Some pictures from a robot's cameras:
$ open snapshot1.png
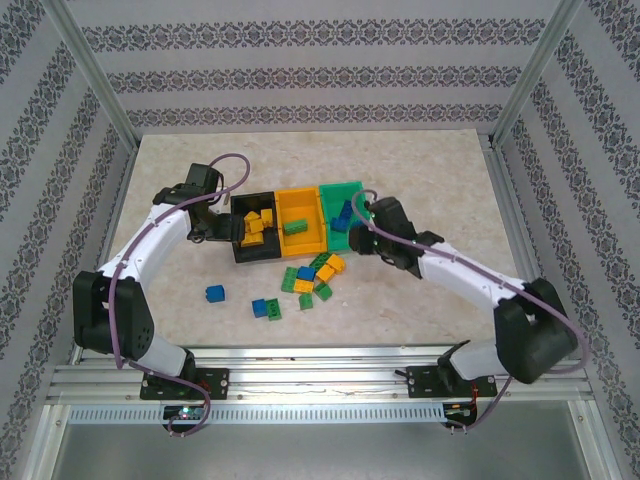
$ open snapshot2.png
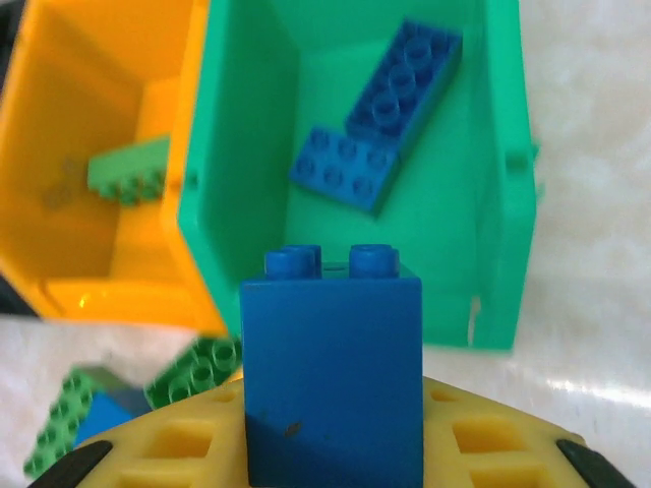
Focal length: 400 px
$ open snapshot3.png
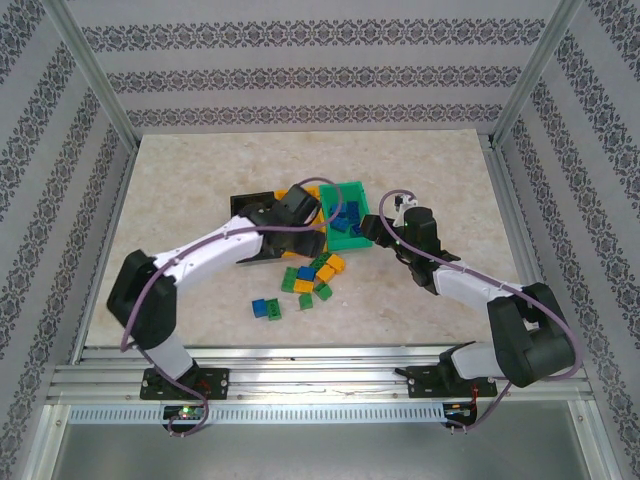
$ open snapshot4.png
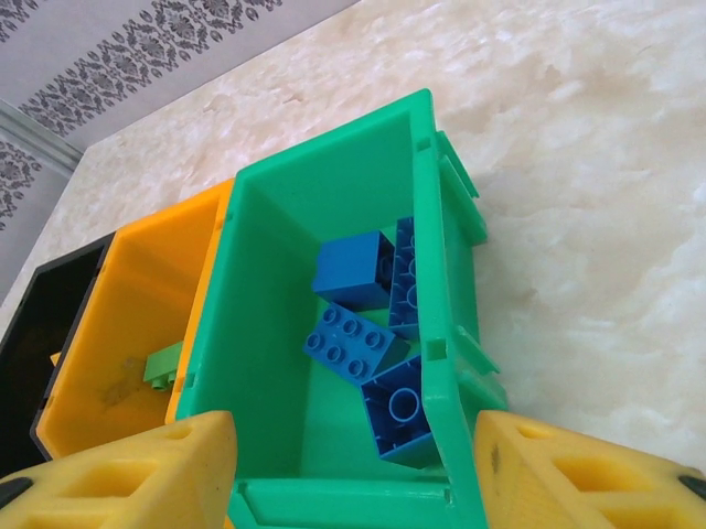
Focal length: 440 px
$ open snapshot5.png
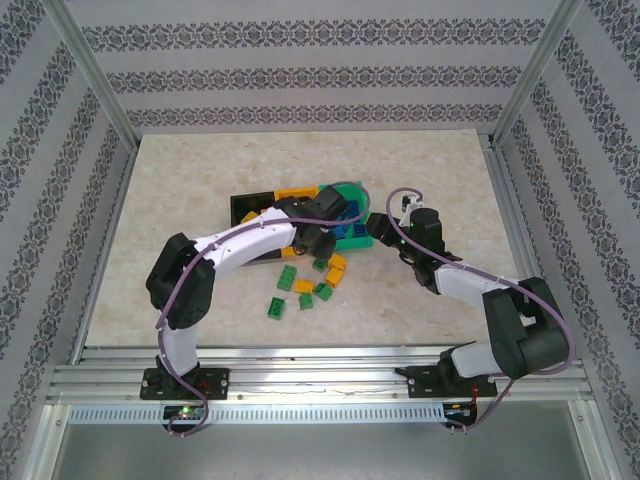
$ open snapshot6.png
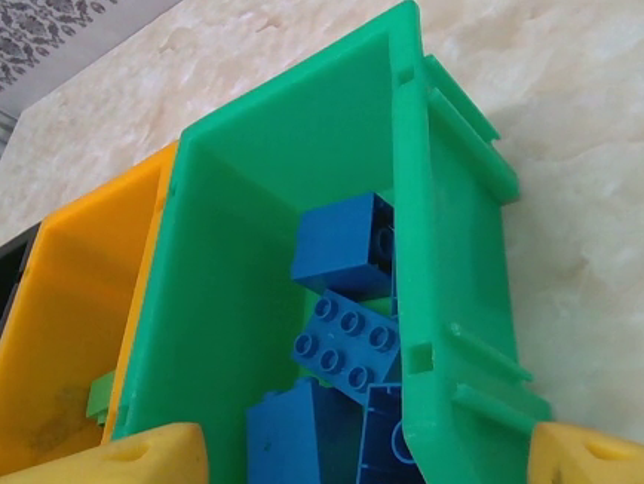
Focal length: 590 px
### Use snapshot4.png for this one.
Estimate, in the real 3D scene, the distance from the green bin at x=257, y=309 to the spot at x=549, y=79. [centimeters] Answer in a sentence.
The straight-line distance between the green bin at x=257, y=309 and the spot at x=549, y=79 is 21.9cm.

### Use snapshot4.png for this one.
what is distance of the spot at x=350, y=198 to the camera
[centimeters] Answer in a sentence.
The distance from the camera to the spot at x=350, y=198 is 24.9cm.

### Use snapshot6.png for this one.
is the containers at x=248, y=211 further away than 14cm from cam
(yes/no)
Yes

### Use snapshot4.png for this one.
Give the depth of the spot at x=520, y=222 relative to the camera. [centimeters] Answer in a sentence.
The depth of the spot at x=520, y=222 is 22.8cm.

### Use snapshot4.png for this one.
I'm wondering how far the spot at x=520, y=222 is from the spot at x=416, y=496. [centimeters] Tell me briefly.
Straight-line distance, the spot at x=416, y=496 to the spot at x=520, y=222: 14.6cm.

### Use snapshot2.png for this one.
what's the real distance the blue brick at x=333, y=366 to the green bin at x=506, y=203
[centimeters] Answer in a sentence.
The distance separating the blue brick at x=333, y=366 and the green bin at x=506, y=203 is roughly 7.9cm.

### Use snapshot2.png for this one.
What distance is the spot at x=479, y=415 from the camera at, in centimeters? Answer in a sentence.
The range from the camera to the spot at x=479, y=415 is 7.0cm.

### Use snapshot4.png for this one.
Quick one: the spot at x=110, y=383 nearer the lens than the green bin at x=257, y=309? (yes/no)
No

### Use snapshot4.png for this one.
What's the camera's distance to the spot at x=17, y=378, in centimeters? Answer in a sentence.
Looking through the camera, the spot at x=17, y=378 is about 33.3cm away.

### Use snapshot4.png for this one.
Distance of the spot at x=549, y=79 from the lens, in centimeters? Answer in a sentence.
Looking through the camera, the spot at x=549, y=79 is about 26.1cm away.

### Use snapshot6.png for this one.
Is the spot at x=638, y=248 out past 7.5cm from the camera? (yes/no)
Yes

